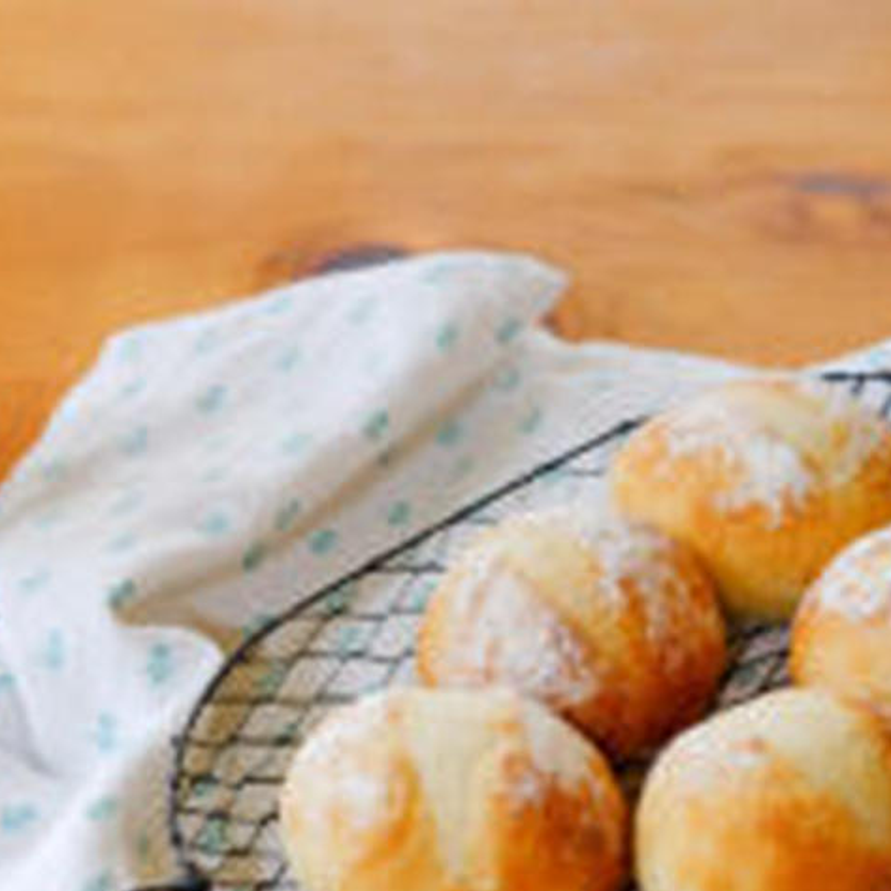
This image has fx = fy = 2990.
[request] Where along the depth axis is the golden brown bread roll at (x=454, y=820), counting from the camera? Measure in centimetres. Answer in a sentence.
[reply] It's roughly 71.9 centimetres from the lens.
